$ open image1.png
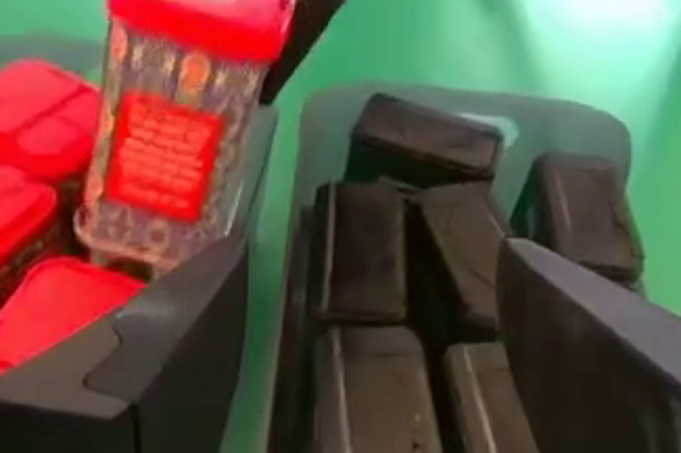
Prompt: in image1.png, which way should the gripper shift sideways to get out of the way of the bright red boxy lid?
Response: right

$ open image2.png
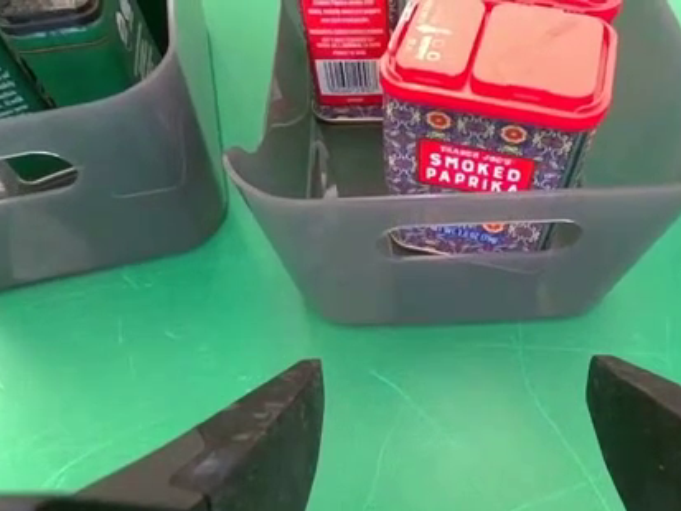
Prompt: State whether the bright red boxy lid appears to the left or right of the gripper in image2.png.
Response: right

